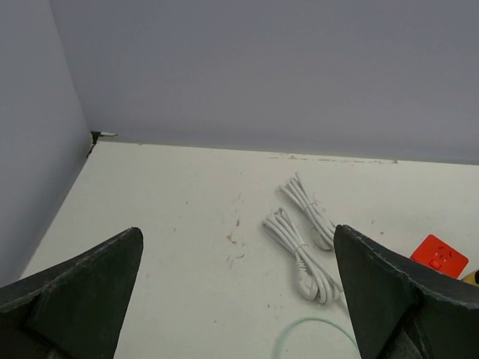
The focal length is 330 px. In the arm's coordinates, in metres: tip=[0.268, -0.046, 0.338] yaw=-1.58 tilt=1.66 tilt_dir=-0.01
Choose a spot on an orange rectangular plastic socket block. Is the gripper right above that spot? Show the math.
Orange rectangular plastic socket block: pixel (433, 253)
Where the gripper would land: below the picture
Offset right in the picture ≈ 0.273 m
Offset up in the picture ≈ 0.159 m
Picture right, in the arm's axes = (cos(yaw), sin(yaw)) = (cos(-1.58), sin(-1.58)) = (-0.009, -1.000)
Picture up, in the arm's axes = (-sin(yaw), cos(yaw)) = (1.000, -0.009)
Move = offset right × picture right + offset up × picture up = 0.273 × (-0.009, -1.000) + 0.159 × (1.000, -0.009) = (0.157, -0.274) m
New position = tip + move = (0.268, -0.046) + (0.157, -0.274) = (0.425, -0.320) m
Distance to move = √(0.157² + (-0.274)²) = 0.316 m
Lined up (within 0.02 m)? 0.316 ≥ 0.02, so no
